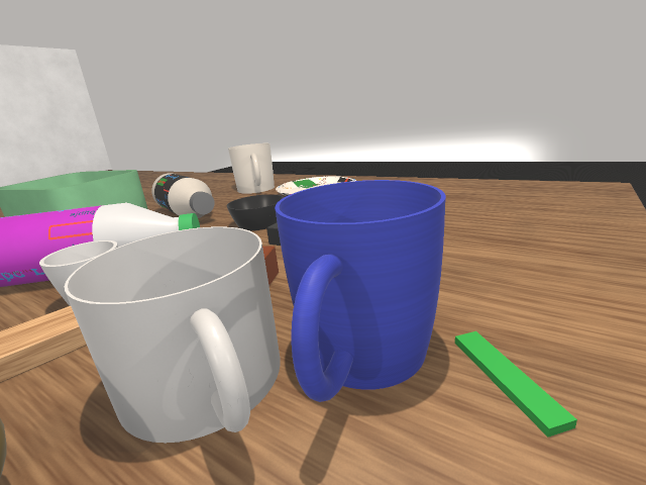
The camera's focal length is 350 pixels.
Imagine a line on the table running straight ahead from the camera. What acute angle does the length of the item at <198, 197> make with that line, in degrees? ~37°
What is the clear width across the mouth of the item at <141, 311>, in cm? ~9 centimeters
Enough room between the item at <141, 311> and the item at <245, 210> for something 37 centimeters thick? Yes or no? No
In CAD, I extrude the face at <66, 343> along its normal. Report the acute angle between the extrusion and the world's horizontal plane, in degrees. ~0°
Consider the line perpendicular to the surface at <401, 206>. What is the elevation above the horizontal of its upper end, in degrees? ~1°
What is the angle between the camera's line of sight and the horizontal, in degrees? ~21°
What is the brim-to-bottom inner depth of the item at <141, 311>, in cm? ~7 centimeters
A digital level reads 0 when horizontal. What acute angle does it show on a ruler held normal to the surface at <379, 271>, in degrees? ~1°
